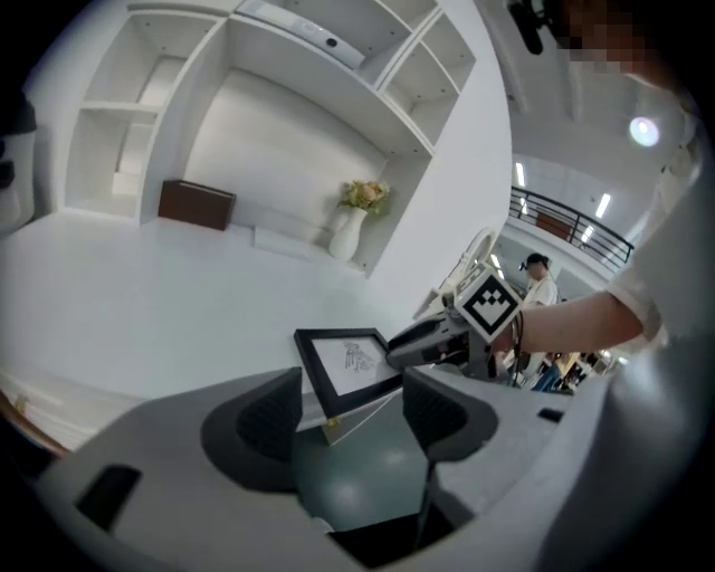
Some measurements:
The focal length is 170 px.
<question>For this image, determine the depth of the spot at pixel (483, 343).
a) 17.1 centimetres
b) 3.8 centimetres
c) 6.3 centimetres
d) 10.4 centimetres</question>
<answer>a</answer>
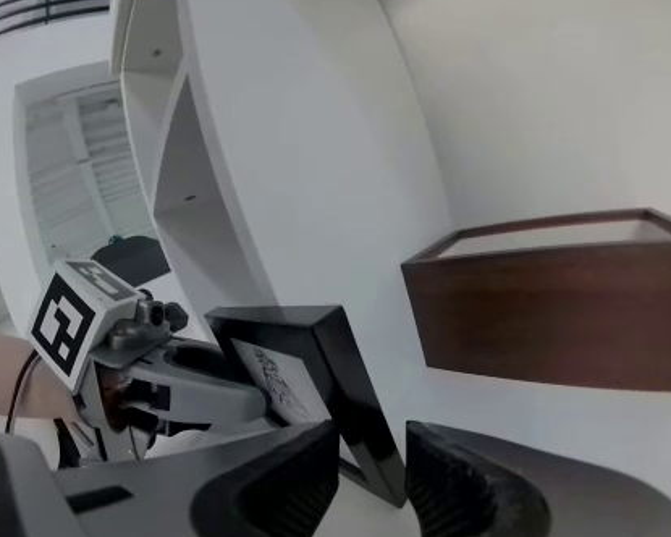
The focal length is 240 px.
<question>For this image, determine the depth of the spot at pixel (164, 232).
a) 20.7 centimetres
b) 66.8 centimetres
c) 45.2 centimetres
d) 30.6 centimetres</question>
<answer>d</answer>
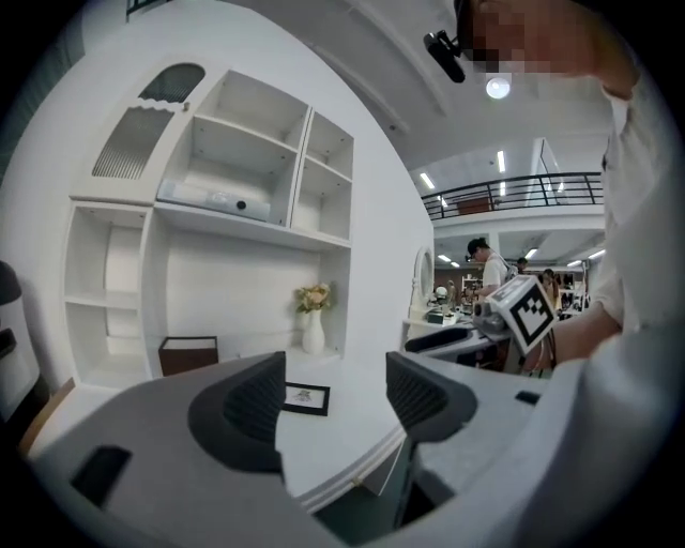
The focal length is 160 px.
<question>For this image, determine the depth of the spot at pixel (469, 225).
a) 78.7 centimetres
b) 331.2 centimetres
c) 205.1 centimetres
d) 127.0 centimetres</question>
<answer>b</answer>
